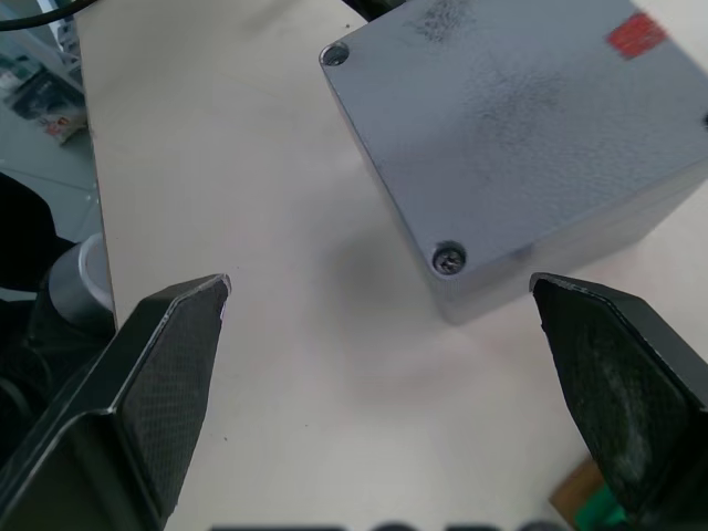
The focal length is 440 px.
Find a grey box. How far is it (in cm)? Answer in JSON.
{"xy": [529, 132], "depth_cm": 10.4}
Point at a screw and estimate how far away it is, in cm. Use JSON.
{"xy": [448, 260], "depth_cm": 10.1}
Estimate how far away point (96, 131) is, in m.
0.247
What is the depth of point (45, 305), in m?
0.334
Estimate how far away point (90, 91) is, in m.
0.261
